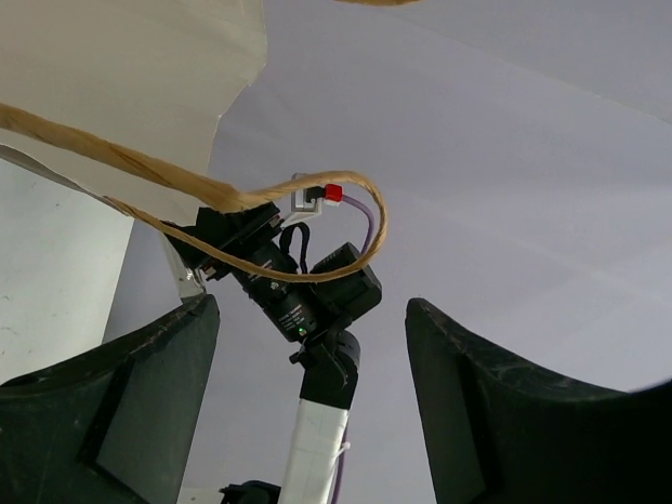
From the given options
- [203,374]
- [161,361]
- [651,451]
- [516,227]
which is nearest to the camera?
[651,451]

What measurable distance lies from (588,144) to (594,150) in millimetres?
15

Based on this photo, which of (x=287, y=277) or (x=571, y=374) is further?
(x=571, y=374)

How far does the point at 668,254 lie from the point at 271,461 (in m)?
0.79

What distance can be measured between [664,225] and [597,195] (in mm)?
117

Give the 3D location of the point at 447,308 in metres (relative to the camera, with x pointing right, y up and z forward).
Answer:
(0.193, -0.099, 0.741)

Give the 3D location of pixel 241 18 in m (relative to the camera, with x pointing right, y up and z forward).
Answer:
(-0.046, 0.113, 0.204)

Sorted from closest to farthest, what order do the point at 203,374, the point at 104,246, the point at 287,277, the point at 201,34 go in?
the point at 203,374 → the point at 201,34 → the point at 287,277 → the point at 104,246

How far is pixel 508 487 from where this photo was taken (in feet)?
0.23

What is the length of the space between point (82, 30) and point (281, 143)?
0.52 m

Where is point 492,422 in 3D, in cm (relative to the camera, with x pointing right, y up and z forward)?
(2.7, -3.0, 7.4)

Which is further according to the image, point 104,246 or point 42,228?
point 104,246

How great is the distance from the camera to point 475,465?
82 mm

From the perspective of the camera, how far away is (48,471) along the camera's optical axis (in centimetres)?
6.0

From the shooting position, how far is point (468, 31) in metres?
0.63

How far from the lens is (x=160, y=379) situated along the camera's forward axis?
3.75 inches

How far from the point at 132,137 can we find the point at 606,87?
2.234ft

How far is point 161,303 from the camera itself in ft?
2.55

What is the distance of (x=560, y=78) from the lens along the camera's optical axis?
2.159ft

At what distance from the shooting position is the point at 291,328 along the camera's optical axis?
450 mm

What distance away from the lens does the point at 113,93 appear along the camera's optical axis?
0.658ft

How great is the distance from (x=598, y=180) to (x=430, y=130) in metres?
0.28

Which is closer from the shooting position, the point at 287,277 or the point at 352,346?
the point at 287,277
